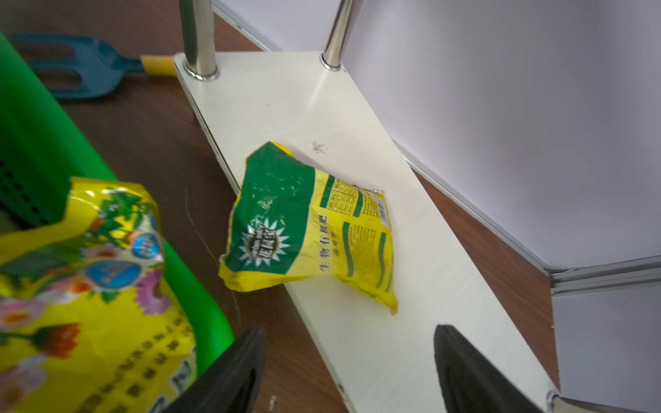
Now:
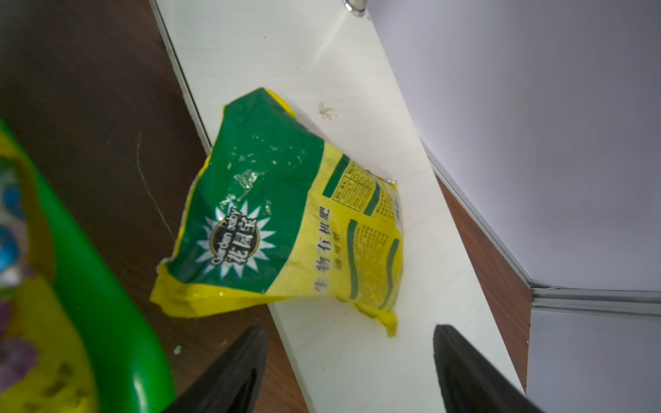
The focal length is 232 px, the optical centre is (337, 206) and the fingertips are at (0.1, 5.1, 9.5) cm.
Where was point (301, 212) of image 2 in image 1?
[306, 220]
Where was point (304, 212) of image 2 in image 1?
[308, 220]
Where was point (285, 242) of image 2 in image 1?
[296, 242]
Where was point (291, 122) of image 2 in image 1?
[290, 160]
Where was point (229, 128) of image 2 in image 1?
[250, 172]
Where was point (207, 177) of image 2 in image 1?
[240, 206]
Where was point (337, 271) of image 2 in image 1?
[336, 257]
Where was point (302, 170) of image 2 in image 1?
[302, 191]
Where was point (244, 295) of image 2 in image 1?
[272, 276]
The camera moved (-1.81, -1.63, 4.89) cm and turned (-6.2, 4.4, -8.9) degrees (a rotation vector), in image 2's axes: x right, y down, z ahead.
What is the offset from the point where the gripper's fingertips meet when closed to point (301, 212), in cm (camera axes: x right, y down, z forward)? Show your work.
Match in image 1: (306, 220)
Lens distortion: small
Without the rotation = (306, 220) rotated by (6.2, -4.4, 8.9) degrees = (288, 189)
Shift in y = 189 − 212 = -23 px
Pixels from centre = 189 − 206 = -17 px
Depth = (focal length × move down − pixels from centre × move ahead) / shift = (232 × (-1.63) − (-17) × 4.89) / (-23) = (-378.16 − (-83.13)) / (-23) = -295.03 / (-23) = 12.8 cm
Right of the camera = (x − centre x) × depth / focal length = (301 − 337) × 12.8 / 232 = -2.0 cm
Down from the camera = (y − centre y) × depth / focal length = (212 − 206) × 12.8 / 232 = 0.3 cm
From the fingertips = (right, down, depth) − fingertips = (-2.0, 0.3, 12.8) − (0.1, 5.1, 9.5) = (-2.1, -4.8, 3.3) cm
Between the fingers? no
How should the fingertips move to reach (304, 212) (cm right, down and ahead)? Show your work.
Match in image 1: (308, 220)
Lens distortion: small, but non-square pixels can throw off triangulation
Depth by eye ≈ 12.4 cm
Right of the camera = (x − centre x) × depth / focal length = (304 − 337) × 12.4 / 232 = -1.8 cm
Down from the camera = (y − centre y) × depth / focal length = (212 − 206) × 12.4 / 232 = 0.3 cm
From the fingertips = (right, down, depth) − fingertips = (-1.8, 0.3, 12.4) − (0.1, 5.1, 9.5) = (-1.9, -4.8, 2.9) cm
Between the fingers? no
